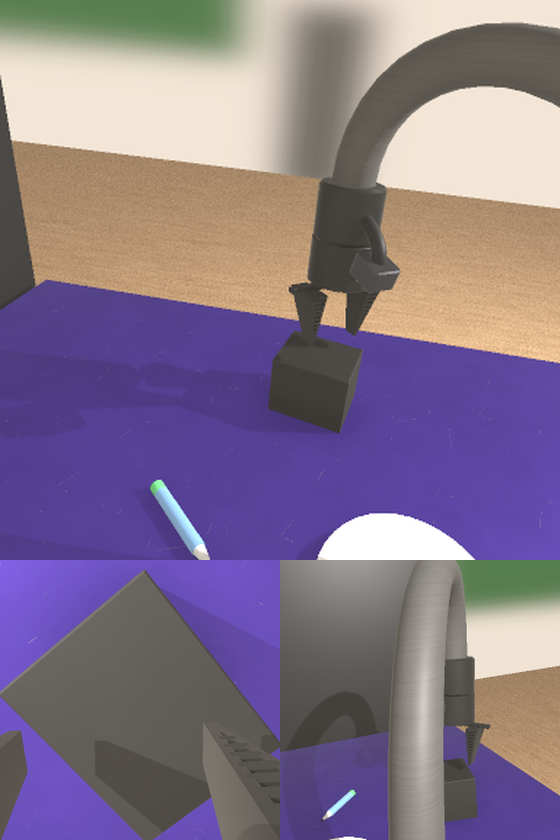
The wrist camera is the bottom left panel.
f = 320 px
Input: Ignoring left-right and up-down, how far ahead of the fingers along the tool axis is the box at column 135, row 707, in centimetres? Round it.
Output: 2
